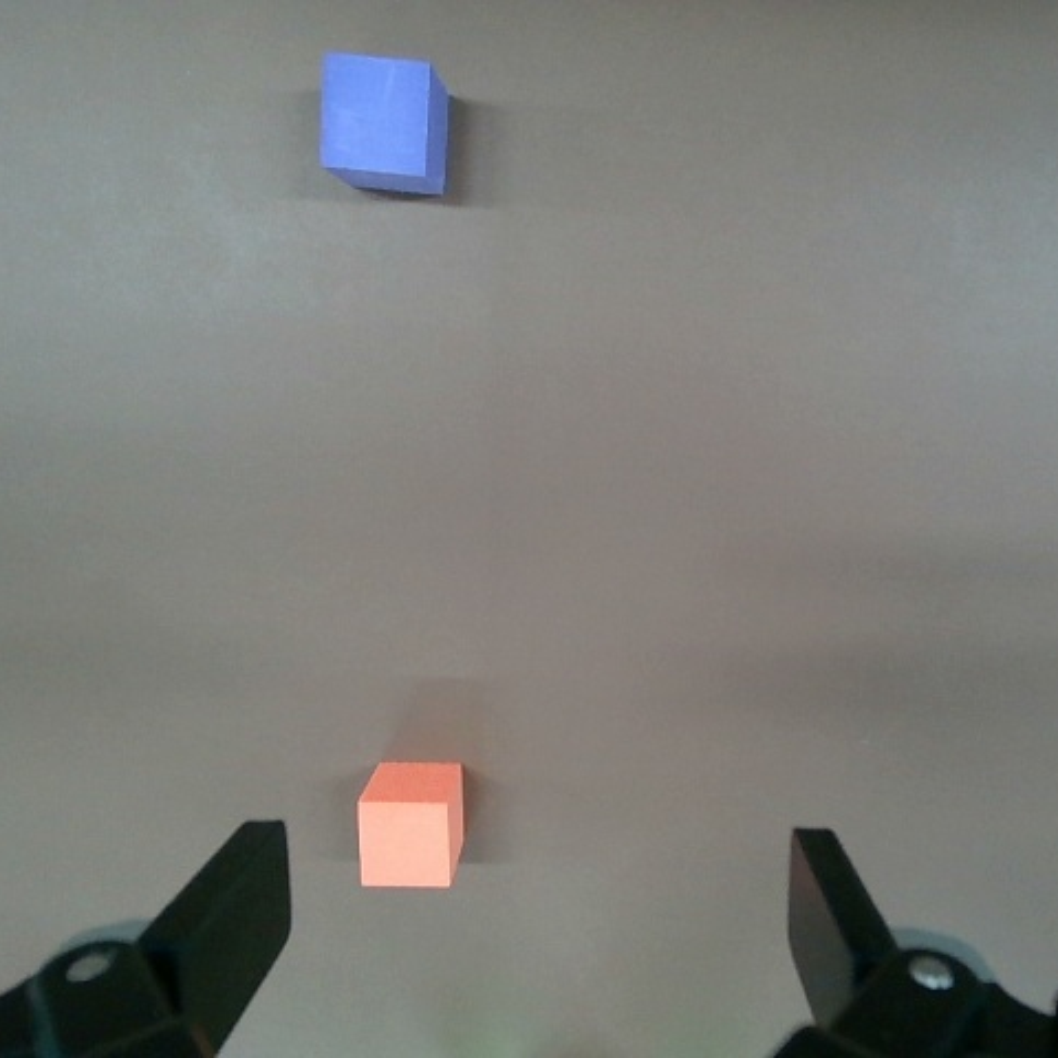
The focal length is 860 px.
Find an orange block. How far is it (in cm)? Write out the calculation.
Pixel: (413, 803)
Edge pixels: (409, 763), (409, 884)
Apparent span = 884 − 763 = 121 px
Physical span ≈ 8.1 cm
Depth = focal length × physical span ÷ apparent span = 860 × 8.1 ÷ 121 = 57.6 cm
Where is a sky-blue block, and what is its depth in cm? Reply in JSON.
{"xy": [384, 104], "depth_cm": 46.8}
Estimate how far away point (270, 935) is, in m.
0.142
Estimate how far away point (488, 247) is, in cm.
54.3
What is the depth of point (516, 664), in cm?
60.1
